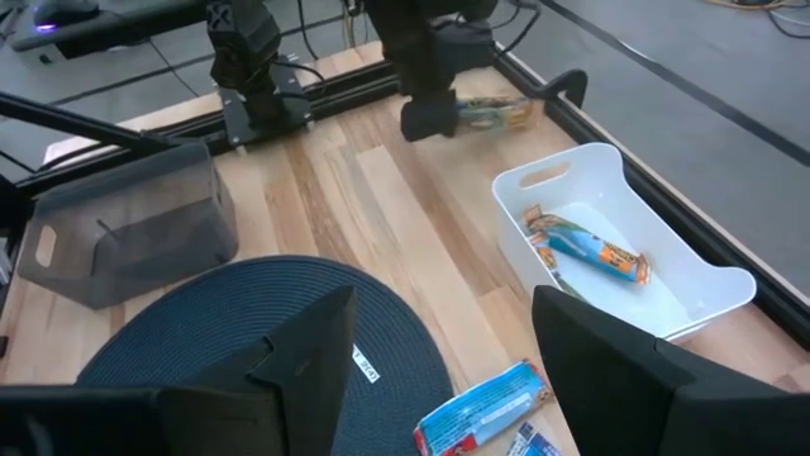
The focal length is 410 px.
**Question:** In 3D, how far are the fingertips from the white bin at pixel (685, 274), in m? Digits only.
**Answer:** 0.366

